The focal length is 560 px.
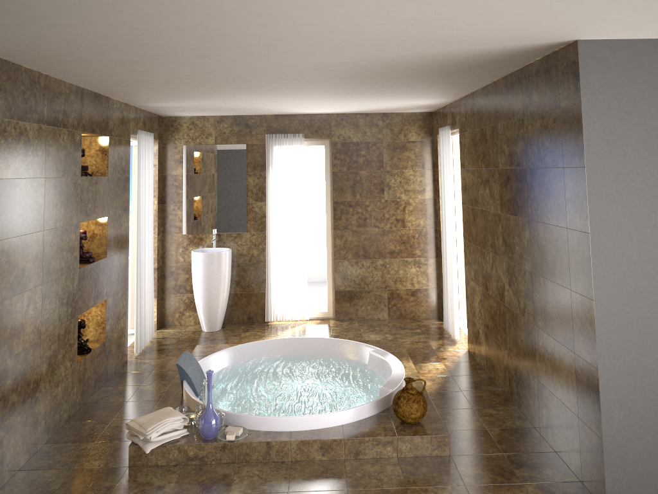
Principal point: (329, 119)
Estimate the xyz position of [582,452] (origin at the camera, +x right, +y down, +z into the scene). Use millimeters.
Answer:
(1436, 1886, 3146)

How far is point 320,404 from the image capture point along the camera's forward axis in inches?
161

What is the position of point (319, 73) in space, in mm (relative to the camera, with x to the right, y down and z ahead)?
(-68, -331, 4045)

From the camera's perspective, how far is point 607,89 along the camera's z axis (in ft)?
10.2

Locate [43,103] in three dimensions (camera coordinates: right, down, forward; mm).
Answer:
(-1957, -109, 3806)

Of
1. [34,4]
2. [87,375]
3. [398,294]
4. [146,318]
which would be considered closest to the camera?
[34,4]

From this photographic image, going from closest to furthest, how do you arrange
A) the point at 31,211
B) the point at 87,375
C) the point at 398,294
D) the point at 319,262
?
the point at 31,211, the point at 87,375, the point at 398,294, the point at 319,262

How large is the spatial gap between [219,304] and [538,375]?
369 centimetres

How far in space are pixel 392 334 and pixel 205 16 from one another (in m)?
4.72

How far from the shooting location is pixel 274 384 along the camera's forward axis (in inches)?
177

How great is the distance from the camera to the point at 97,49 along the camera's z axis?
314cm

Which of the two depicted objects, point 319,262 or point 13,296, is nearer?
point 13,296

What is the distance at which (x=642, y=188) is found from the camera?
3051 mm

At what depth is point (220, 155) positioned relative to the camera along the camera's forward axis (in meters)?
6.80

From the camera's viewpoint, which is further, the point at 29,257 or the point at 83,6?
the point at 29,257

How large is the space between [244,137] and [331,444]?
3.96m

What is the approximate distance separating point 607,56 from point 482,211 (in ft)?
7.14

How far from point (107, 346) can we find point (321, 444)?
2.38 meters

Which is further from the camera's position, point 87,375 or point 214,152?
point 214,152

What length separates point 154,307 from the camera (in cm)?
642

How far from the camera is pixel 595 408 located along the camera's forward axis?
2.98m

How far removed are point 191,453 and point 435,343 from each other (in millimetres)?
3000

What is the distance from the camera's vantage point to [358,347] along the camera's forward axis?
16.7 feet
